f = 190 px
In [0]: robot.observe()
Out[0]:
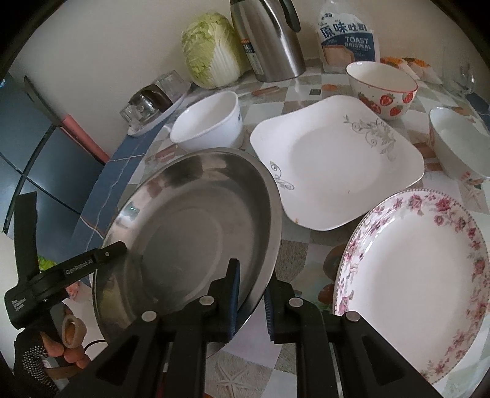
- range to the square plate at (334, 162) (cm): 19.0
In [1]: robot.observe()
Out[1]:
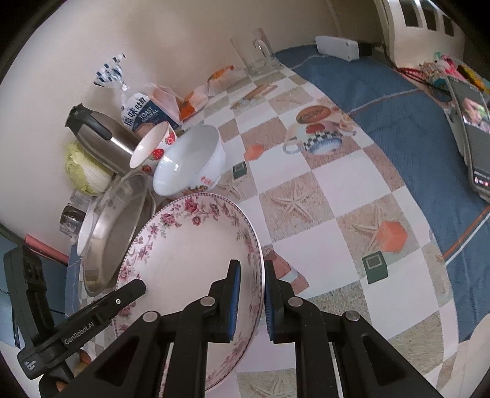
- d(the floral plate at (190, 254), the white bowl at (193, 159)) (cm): 14.9
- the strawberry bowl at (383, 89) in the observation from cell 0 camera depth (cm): 14.6
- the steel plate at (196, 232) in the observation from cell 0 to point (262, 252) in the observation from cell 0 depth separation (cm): 5.1
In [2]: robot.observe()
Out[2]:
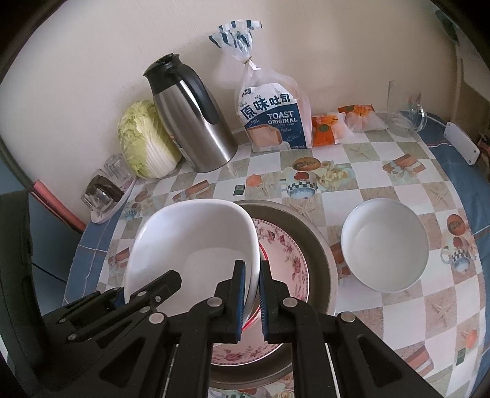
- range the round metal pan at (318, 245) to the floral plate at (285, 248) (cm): 4.0
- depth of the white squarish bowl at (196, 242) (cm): 17.8
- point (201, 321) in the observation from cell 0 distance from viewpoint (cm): 6.7
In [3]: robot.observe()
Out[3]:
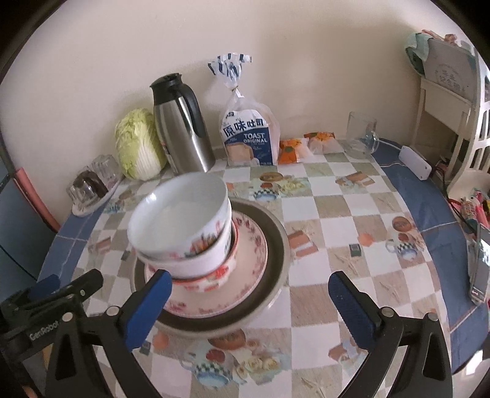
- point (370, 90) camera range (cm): 39.1
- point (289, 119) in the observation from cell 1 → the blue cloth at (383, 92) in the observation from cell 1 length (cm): 16.8
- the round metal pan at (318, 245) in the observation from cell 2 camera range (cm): 18.9
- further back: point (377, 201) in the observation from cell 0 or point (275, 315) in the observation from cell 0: point (377, 201) in the observation from cell 0
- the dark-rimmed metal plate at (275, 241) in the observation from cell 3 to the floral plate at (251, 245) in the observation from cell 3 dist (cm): 4.1
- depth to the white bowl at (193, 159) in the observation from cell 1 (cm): 25.8
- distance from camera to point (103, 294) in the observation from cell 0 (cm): 15.6
